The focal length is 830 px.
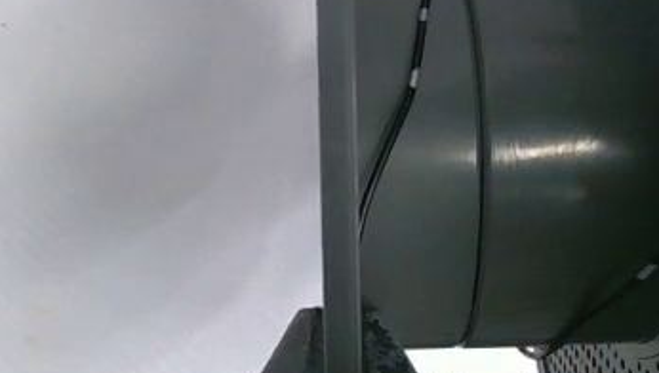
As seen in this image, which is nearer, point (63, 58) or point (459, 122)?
point (459, 122)

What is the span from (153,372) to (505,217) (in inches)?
8.33

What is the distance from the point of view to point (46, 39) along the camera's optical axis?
308mm

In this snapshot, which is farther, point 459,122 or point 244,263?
point 244,263

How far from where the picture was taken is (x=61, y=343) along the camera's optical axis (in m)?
0.312

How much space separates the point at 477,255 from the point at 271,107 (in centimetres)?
18.8

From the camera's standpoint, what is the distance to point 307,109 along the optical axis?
0.326m

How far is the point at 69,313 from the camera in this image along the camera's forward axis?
1.024ft

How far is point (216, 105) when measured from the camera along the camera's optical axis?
320 mm

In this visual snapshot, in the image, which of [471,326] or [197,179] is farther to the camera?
[197,179]

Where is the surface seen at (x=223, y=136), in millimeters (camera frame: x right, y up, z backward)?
(-40, 19, -321)

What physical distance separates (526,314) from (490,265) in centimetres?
1.3

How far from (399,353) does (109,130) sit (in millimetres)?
221

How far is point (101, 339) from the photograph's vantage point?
31.4 cm

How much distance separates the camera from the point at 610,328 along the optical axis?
0.495 feet

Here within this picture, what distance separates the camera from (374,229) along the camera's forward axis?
145 mm

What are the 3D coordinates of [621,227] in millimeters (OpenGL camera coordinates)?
(51, -7, -142)

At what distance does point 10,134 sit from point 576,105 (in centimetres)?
22.9

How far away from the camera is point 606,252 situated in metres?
0.144

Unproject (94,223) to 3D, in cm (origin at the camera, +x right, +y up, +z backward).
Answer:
(-8.8, -1.4, -31.3)
